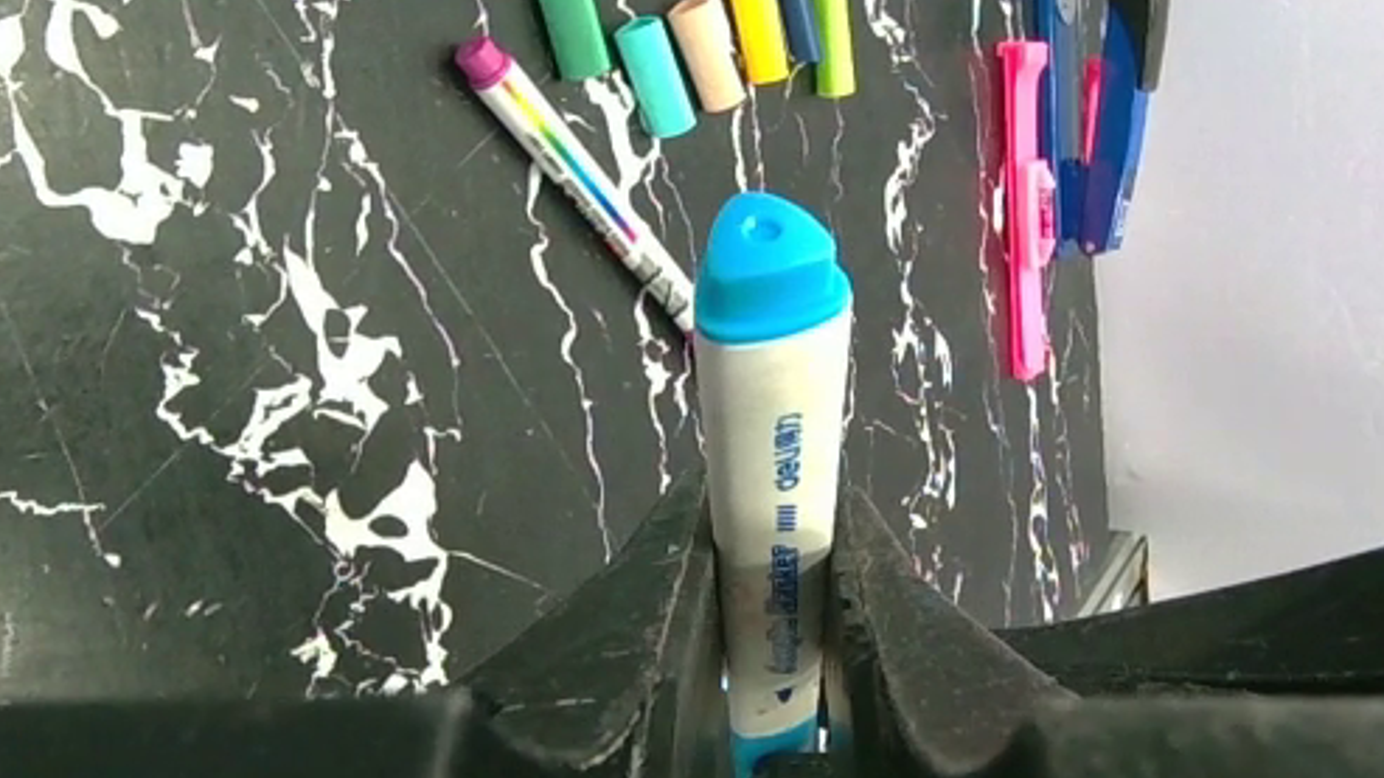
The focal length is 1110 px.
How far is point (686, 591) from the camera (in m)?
0.103
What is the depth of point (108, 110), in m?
0.181
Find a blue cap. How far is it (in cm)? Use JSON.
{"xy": [767, 265], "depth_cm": 9.5}
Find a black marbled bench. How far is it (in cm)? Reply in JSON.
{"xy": [164, 391], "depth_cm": 19.0}
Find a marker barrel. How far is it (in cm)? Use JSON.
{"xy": [767, 447], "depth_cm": 10.6}
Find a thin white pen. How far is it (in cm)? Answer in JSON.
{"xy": [585, 189], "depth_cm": 26.4}
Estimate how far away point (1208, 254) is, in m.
0.639
